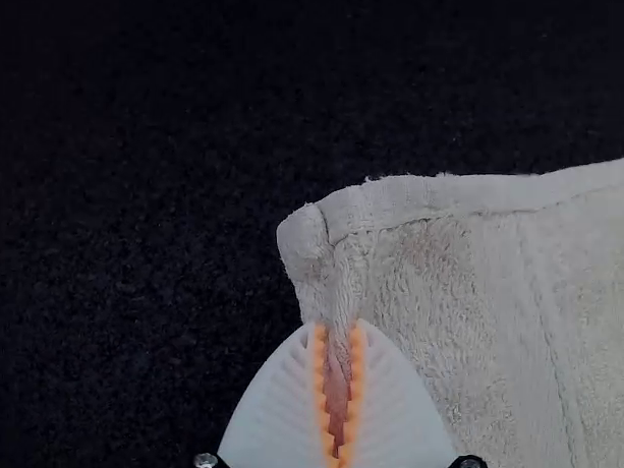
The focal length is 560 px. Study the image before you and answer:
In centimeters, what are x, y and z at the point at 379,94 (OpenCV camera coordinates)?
(2.3, -4.8, 18.7)

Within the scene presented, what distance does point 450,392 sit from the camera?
0.135 m

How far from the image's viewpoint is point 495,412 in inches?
5.27

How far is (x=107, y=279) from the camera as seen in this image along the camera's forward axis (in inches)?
6.07

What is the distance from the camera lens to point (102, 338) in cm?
14.7

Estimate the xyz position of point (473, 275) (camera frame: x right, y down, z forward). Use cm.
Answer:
(4.4, 1.1, 14.7)

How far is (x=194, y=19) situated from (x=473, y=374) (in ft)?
0.516

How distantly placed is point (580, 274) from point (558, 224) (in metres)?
0.017

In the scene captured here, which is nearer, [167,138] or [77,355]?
[77,355]

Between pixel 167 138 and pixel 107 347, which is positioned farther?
pixel 167 138

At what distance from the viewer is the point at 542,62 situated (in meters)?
0.203

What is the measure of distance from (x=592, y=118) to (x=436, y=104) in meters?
0.069

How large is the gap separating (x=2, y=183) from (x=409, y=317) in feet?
0.457

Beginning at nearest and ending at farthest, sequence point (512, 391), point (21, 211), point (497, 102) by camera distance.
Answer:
point (512, 391) → point (21, 211) → point (497, 102)

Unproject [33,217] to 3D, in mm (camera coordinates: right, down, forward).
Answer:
(-91, -6, 159)

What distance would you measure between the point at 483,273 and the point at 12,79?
182 mm

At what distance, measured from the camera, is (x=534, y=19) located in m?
0.213

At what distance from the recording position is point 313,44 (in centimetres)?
19.3

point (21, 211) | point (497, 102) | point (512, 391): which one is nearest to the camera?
point (512, 391)

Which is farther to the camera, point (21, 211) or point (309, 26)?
point (309, 26)

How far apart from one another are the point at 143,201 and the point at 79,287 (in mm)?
33

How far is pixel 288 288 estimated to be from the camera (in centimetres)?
15.4

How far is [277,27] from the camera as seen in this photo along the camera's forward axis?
0.195 m
